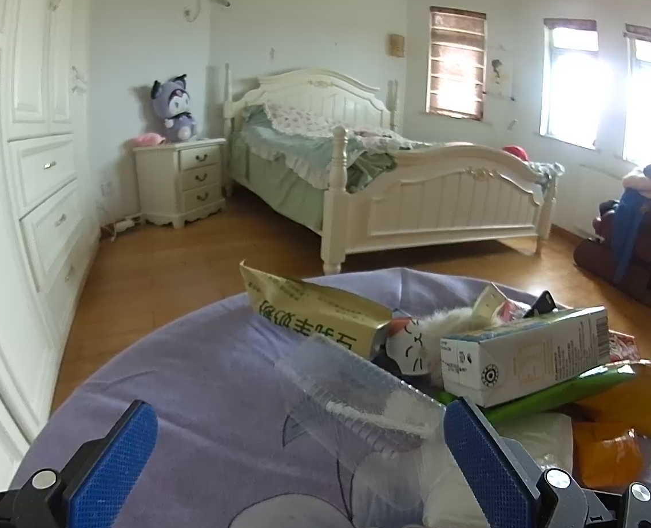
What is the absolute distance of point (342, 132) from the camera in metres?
1.324

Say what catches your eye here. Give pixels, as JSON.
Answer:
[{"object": "clear cup", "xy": [350, 407]}]

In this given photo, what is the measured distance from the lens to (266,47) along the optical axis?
2.859m

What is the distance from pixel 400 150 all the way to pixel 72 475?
1.610m

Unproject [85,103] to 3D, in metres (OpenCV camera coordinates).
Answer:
(-1.364, -1.012, 1.575)

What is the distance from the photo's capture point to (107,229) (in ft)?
6.841

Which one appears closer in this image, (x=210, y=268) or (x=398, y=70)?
(x=210, y=268)

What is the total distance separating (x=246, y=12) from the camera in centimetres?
263.4

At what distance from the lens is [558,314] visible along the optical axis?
21.0cm

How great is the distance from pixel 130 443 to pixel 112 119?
2.592m

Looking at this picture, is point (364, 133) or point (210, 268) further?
point (364, 133)

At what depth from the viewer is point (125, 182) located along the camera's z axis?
221.3 centimetres

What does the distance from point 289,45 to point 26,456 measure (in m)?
3.593

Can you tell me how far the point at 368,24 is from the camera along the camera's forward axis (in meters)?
3.142

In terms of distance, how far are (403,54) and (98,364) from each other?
4017mm

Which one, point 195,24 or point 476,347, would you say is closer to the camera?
point 476,347

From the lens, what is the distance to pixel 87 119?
65.40 inches

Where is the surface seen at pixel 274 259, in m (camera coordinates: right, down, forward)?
(-0.261, -0.024, 1.824)
